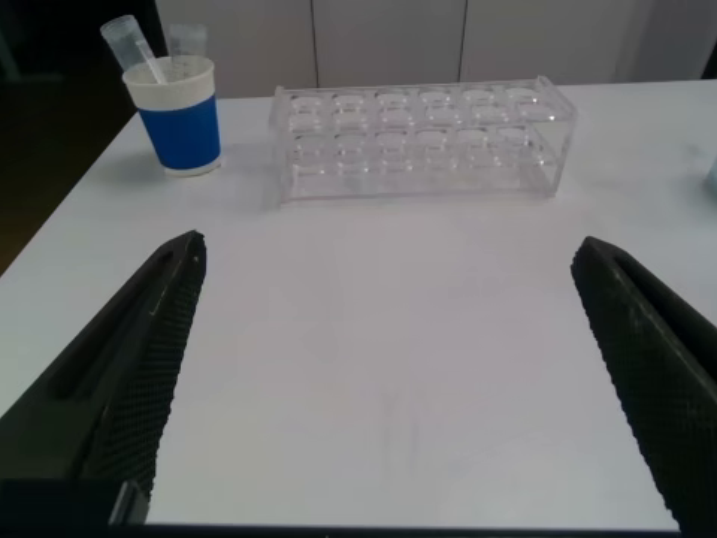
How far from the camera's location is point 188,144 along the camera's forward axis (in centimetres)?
43.0

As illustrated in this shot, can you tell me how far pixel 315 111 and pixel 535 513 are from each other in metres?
0.317

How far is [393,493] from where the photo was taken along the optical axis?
0.752 ft

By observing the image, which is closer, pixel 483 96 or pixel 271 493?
pixel 271 493

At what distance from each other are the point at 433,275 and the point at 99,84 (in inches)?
123.53

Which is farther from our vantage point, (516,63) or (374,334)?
(516,63)

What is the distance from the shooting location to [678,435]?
0.082 metres

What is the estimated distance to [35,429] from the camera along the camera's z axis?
0.219 ft

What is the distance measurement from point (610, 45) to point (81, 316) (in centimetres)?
117.9

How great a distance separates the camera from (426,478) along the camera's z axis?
23.4 cm

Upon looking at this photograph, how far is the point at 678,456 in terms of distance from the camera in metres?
0.081

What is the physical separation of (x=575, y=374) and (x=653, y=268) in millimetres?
123

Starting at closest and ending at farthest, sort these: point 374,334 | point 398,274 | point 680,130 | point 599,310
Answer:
point 599,310
point 374,334
point 398,274
point 680,130

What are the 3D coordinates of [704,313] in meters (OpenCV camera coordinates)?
(0.220, 0.028, 0.311)

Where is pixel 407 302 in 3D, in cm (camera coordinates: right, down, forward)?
(3.2, 2.2, 32.3)

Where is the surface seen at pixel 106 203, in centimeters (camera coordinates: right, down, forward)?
(-22.5, -5.8, 42.3)

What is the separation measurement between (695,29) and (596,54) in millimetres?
293

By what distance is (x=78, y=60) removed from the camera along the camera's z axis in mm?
3097

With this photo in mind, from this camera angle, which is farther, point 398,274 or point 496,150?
point 496,150

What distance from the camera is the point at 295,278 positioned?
342 millimetres

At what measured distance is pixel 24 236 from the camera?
1.721 m

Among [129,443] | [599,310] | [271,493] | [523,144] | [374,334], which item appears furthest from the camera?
[523,144]

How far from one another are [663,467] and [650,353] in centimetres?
2.0
